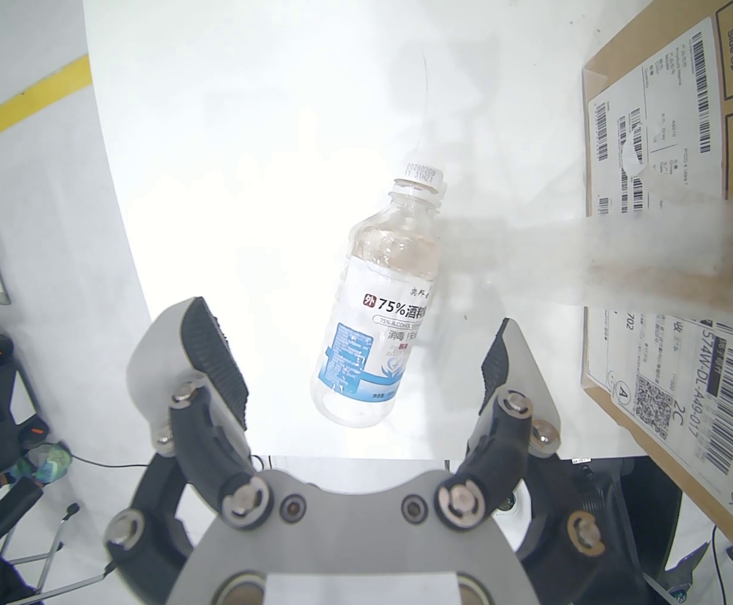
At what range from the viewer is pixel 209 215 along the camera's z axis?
0.239m

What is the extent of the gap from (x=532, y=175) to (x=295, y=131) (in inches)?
6.91

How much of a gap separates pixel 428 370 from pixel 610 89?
0.722 feet

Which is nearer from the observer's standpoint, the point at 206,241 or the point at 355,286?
the point at 355,286

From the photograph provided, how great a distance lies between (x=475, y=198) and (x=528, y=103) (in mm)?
69

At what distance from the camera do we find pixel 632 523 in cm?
58.2

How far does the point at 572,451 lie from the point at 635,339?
0.470 ft

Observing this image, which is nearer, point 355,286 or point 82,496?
point 355,286

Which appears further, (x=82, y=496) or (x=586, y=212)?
(x=82, y=496)

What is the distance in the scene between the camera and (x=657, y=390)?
0.145 meters

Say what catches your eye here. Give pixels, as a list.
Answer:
- clear bottle (378,312)

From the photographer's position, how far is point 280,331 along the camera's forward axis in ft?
0.844

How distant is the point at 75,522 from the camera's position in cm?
137.7

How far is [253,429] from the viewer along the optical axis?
291mm

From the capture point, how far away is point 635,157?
14.3 cm

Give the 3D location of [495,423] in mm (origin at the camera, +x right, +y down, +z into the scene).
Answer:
(39, 36, 86)

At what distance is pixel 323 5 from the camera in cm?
19.0

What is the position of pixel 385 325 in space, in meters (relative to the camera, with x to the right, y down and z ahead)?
(0.012, 0.014, 0.176)
